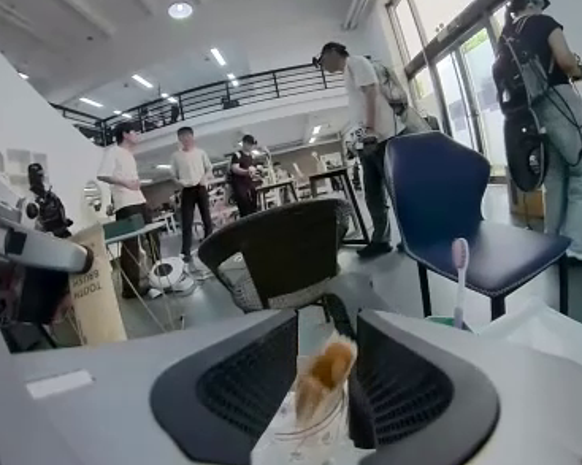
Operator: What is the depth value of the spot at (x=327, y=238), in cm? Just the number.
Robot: 69
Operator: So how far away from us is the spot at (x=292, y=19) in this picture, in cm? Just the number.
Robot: 449
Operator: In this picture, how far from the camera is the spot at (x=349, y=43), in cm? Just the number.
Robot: 483
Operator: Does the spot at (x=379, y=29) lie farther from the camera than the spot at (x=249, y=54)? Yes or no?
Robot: no
